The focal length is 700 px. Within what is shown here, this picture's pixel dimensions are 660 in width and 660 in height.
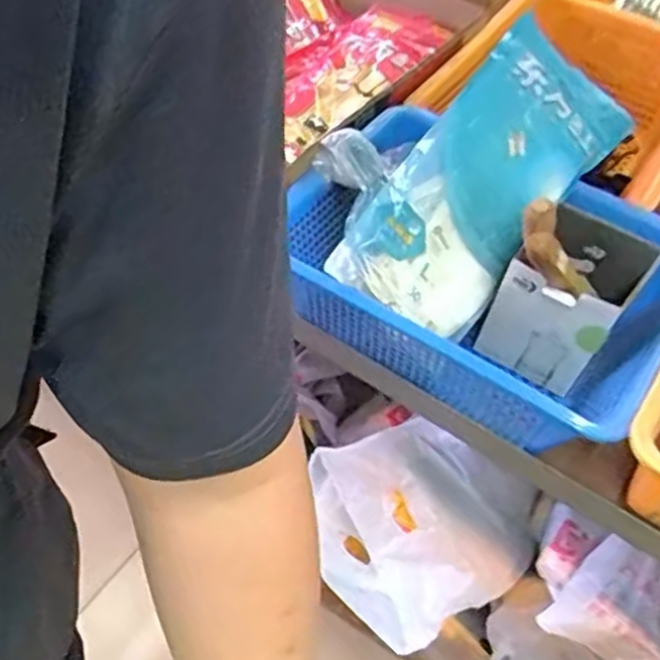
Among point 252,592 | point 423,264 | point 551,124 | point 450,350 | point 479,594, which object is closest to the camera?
point 252,592

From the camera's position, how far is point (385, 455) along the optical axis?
995 millimetres

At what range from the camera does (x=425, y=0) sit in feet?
3.24

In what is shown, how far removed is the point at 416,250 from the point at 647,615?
58.1cm

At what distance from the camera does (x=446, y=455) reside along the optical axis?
1.02m

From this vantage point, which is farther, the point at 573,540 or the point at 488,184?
the point at 573,540

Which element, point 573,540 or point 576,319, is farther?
point 573,540

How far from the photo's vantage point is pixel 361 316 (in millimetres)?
664

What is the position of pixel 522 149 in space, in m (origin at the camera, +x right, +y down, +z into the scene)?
(0.180, -0.169, 0.714)

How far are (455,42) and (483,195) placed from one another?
331mm

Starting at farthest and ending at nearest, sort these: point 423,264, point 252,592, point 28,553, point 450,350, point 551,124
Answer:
point 551,124
point 423,264
point 450,350
point 28,553
point 252,592

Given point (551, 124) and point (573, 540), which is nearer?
point (551, 124)

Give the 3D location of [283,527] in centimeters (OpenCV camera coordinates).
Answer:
(-2.2, 9.2, 32.0)

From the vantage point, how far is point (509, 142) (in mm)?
714

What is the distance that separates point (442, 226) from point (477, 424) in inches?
7.57

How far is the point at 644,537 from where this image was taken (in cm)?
64.2

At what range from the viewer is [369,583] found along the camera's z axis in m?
1.00

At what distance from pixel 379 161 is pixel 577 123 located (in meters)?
0.20

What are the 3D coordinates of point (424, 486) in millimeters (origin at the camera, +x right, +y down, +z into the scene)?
(129, 219, 983)

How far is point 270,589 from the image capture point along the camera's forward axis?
32.0 centimetres

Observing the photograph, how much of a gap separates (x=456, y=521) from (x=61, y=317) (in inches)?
33.12

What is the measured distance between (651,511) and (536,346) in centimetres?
18.3

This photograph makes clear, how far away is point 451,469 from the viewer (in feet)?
3.33
